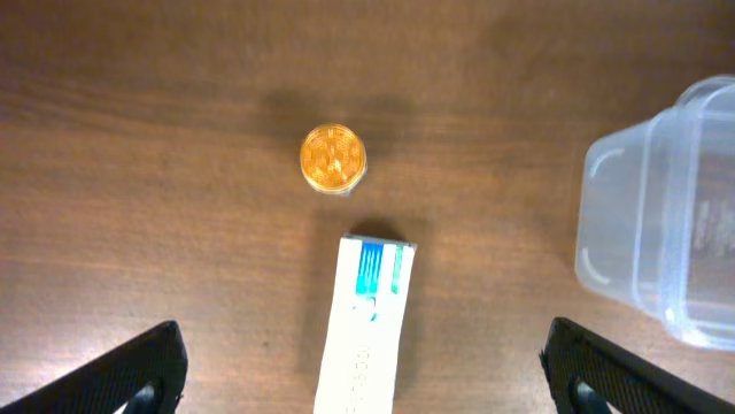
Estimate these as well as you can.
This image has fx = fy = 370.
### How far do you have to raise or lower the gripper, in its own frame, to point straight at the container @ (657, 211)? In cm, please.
Down by 2.0 centimetres.

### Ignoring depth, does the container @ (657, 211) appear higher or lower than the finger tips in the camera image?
Higher.

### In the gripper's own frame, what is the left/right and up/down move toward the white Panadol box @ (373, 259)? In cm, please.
Right by 0.3 centimetres / down by 6.2 centimetres.

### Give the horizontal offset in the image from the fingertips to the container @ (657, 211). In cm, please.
Right by 16.2 centimetres.

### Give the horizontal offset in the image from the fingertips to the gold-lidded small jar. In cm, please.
Left by 2.1 centimetres.

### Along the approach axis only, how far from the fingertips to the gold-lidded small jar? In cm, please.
About 14.5 centimetres.

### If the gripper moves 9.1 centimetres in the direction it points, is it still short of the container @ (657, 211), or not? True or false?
True.

